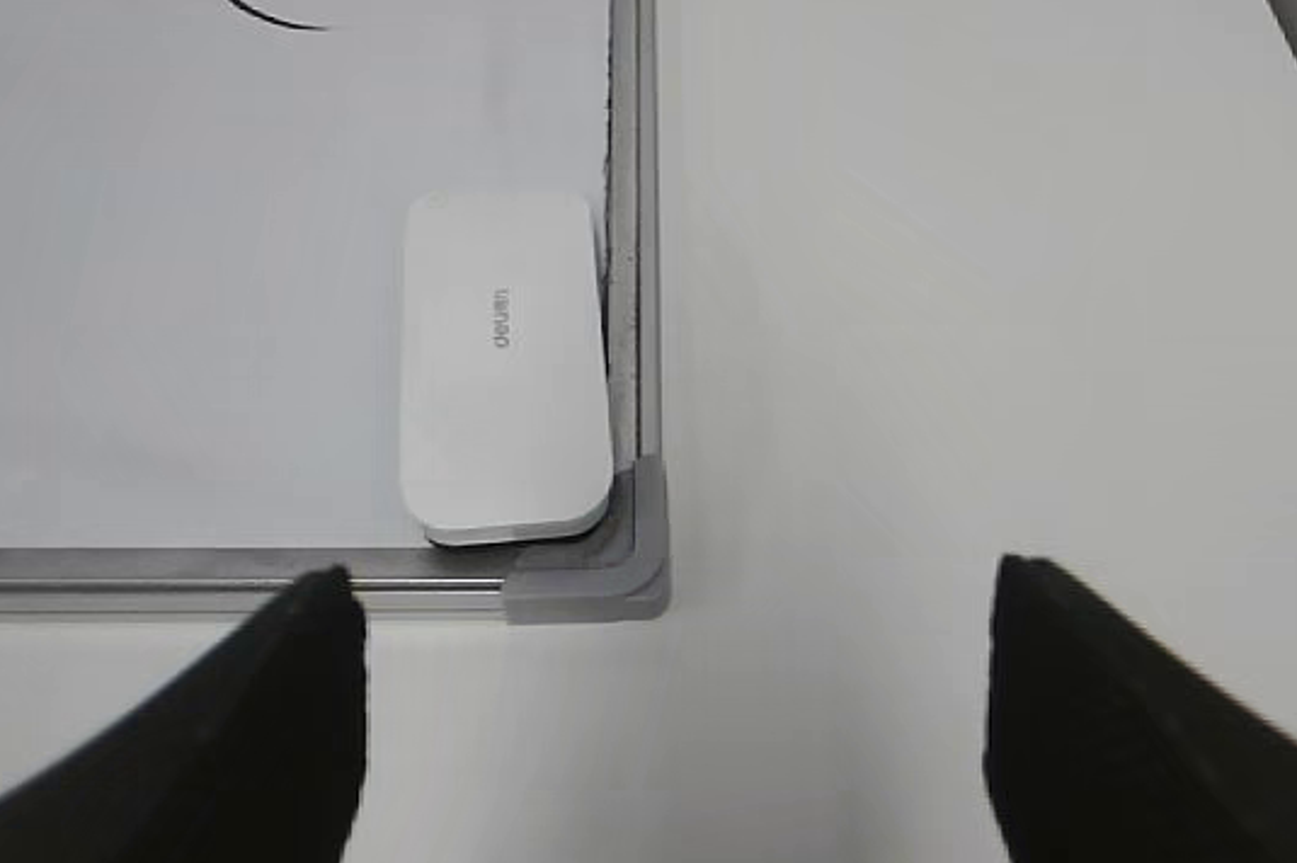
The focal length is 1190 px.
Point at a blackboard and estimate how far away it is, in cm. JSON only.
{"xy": [633, 100], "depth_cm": 46.1}
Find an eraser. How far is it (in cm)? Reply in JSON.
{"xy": [503, 364], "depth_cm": 37.7}
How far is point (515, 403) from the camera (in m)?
0.37
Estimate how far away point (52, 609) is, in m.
0.34
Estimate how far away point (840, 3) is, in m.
0.50
